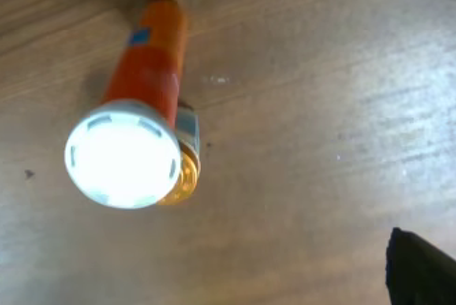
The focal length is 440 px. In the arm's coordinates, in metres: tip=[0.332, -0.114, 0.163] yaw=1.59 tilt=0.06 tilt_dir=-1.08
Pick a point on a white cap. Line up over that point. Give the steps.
White cap: at (120, 147)
Spot straight below the gripper: (181, 165)
Gap right in the image ~ -0.017 m
Gap up in the image ~ 0.006 m
Image right, in the arm's axes = (cos(yaw), sin(yaw)) = (cos(1.59), sin(1.59)) = (-0.019, 1.000)
Image up, in the arm's axes = (-sin(yaw), cos(yaw)) = (-1.000, -0.019)
Move = gap right * image right + gap up * image up = -0.017 * (-0.019, 1.000) + 0.006 * (-1.000, -0.019) = (-0.006, -0.017) m
Target = tip + move = (0.332, -0.114) + (-0.006, -0.017) = (0.326, -0.131) m
Distance to move = sqrt((-0.006)**2 + (-0.017)**2) = 0.018 m
Lined up before moving (within 0.02 m)? 0.018 < 0.02, so yes
